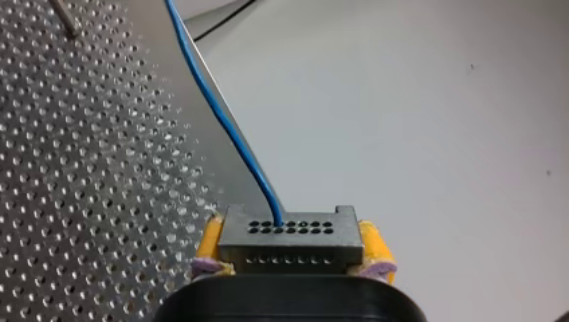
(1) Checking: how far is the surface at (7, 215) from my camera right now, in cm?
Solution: 38.8
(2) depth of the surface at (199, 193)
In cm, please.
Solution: 41.2
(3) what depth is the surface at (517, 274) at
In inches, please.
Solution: 17.4
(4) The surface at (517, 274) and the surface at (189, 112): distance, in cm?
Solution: 39.8
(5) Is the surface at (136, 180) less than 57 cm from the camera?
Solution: yes
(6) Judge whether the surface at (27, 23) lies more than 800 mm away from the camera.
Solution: no
